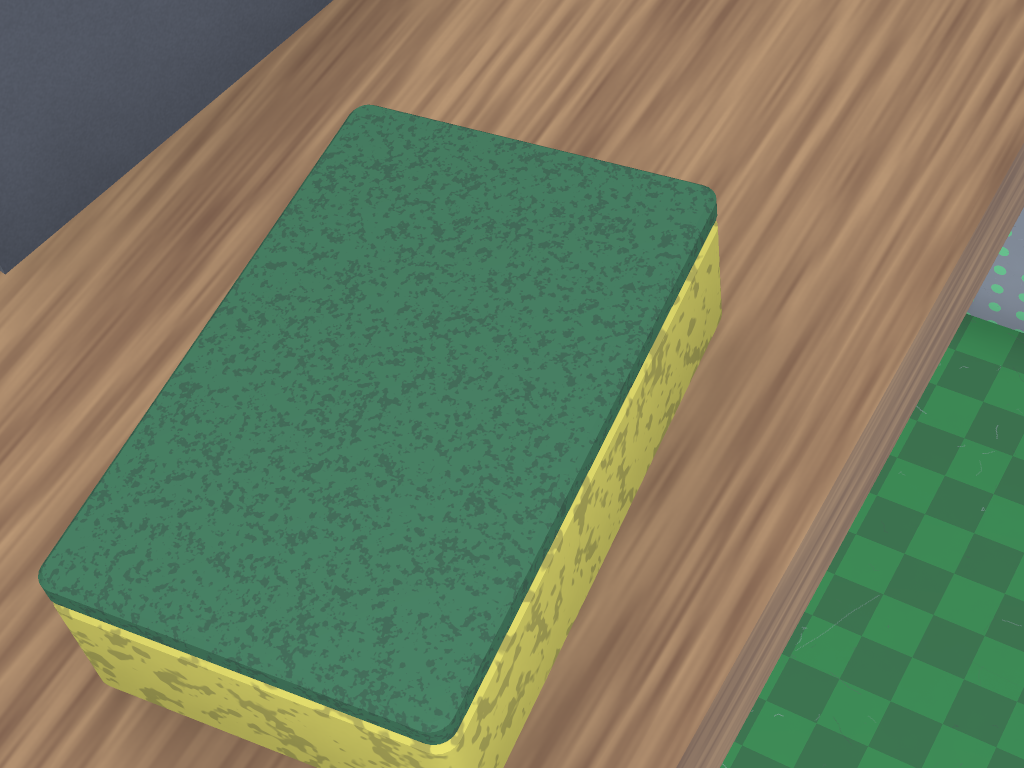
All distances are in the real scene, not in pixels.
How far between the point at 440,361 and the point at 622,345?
0.030m

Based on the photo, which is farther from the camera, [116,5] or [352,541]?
[116,5]

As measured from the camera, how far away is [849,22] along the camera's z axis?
1.228 ft

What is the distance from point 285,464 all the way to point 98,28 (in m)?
0.116

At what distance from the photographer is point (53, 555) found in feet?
0.904

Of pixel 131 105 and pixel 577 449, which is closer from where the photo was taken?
pixel 577 449

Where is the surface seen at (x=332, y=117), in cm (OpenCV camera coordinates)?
(-3.8, -5.6, 37.6)

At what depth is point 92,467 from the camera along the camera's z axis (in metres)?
0.328

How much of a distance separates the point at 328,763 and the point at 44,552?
0.239 ft

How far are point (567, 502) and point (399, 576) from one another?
0.093ft

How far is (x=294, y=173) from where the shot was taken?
1.206 ft

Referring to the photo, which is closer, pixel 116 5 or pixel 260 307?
pixel 260 307

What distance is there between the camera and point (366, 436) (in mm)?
282

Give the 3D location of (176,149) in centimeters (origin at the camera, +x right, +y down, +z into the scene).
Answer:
(-7.1, -4.9, 37.6)

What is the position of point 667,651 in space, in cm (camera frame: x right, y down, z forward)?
(2.5, 4.4, 29.1)

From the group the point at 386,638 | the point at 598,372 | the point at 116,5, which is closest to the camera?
the point at 386,638

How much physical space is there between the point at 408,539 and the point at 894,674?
1.055m

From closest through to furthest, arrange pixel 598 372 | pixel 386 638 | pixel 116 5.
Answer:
pixel 386 638 → pixel 598 372 → pixel 116 5

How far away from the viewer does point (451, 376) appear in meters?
0.287

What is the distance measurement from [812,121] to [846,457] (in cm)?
8.1

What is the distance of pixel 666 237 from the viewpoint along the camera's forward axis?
0.299 m

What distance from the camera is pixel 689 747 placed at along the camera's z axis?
0.930ft

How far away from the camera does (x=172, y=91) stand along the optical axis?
1.224 ft
